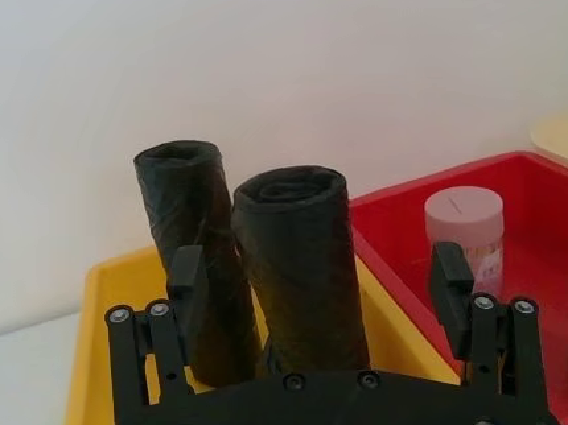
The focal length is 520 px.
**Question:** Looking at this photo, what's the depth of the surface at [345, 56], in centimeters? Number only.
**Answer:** 45.6

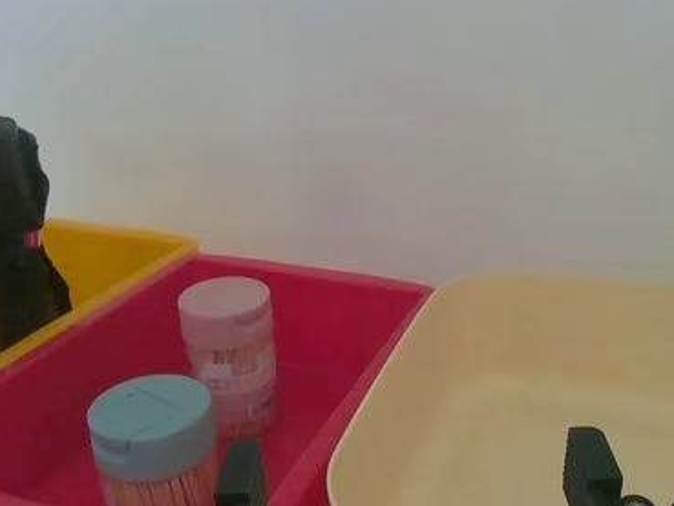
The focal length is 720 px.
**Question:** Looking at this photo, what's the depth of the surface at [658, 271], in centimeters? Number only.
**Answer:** 46.3

